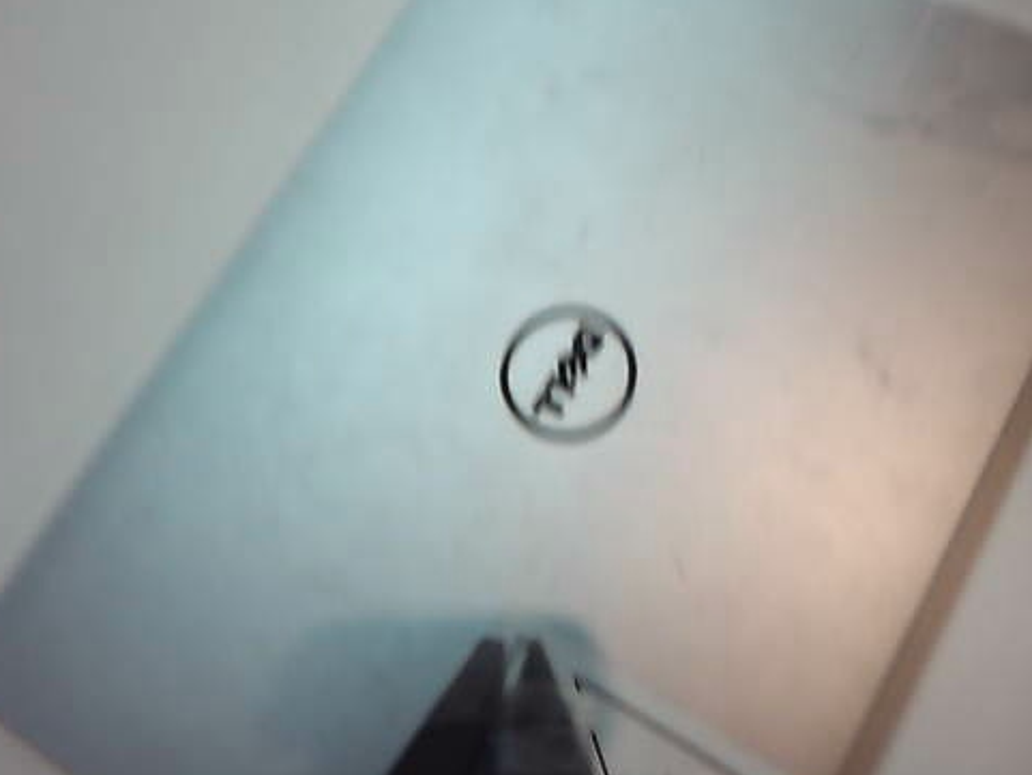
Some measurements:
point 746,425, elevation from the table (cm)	2.0
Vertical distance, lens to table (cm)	29.4
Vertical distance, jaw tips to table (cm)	19.4
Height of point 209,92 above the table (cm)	0.0
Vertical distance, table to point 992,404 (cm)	1.9
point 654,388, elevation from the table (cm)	2.0
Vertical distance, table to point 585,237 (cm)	2.1
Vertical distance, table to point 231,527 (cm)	2.1
